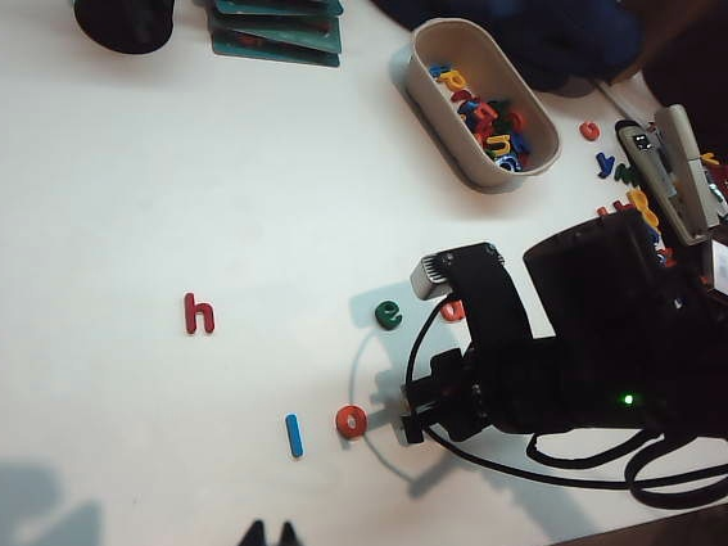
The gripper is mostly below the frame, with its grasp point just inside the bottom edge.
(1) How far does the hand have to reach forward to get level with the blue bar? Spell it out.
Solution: Two hundred seventy-seven millimetres.
